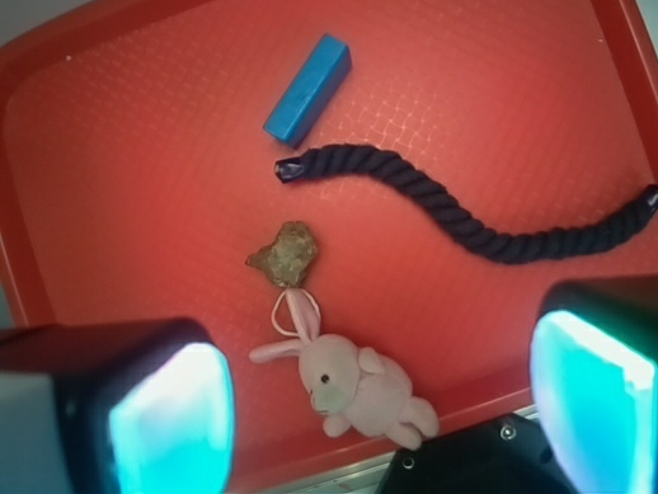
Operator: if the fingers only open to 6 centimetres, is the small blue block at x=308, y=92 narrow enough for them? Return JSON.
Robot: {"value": true}
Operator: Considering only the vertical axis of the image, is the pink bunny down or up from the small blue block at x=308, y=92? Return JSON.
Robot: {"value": "down"}
